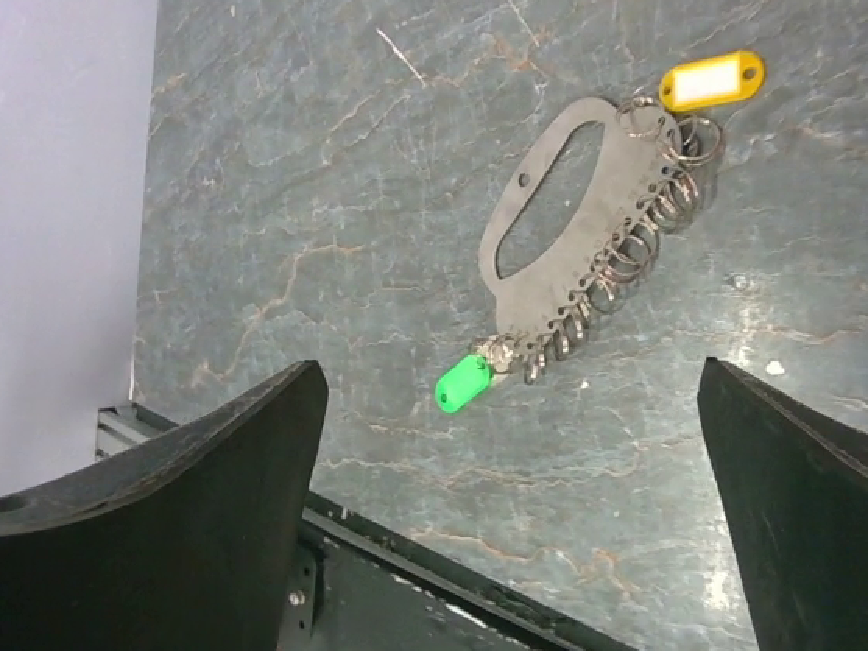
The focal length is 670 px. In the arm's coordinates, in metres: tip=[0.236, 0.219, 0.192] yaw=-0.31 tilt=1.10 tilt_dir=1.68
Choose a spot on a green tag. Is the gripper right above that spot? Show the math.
Green tag: at (465, 382)
Going straight down, the gripper lands at: (774, 358)
Offset right in the picture ≈ -0.177 m
Offset up in the picture ≈ -0.015 m
Picture right, in the arm's axes = (cos(yaw), sin(yaw)) = (cos(-0.31), sin(-0.31)) = (0.952, -0.305)
Picture up, in the arm's axes = (-sin(yaw), cos(yaw)) = (0.305, 0.952)
Move = offset right * picture right + offset up * picture up = -0.177 * (0.952, -0.305) + (-0.015) * (0.305, 0.952) = (-0.173, 0.040) m
New position = tip + move = (0.236, 0.219) + (-0.173, 0.040) = (0.063, 0.259) m
Length of the move = sqrt((-0.173)^2 + 0.040^2) = 0.178 m
Lined up (within 0.02 m)? 0.178 >= 0.02, so no
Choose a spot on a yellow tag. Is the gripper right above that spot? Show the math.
Yellow tag: at (717, 80)
Going straight down, the gripper lands at: (774, 358)
Offset right in the picture ≈ -0.018 m
Offset up in the picture ≈ 0.126 m
Picture right, in the arm's axes = (cos(yaw), sin(yaw)) = (cos(-0.31), sin(-0.31)) = (0.952, -0.305)
Picture up, in the arm's axes = (-sin(yaw), cos(yaw)) = (0.305, 0.952)
Move = offset right * picture right + offset up * picture up = -0.018 * (0.952, -0.305) + 0.126 * (0.305, 0.952) = (0.021, 0.125) m
New position = tip + move = (0.236, 0.219) + (0.021, 0.125) = (0.257, 0.344) m
Length of the move = sqrt(0.021^2 + 0.125^2) = 0.127 m
Lined up (within 0.02 m)? 0.127 >= 0.02, so no
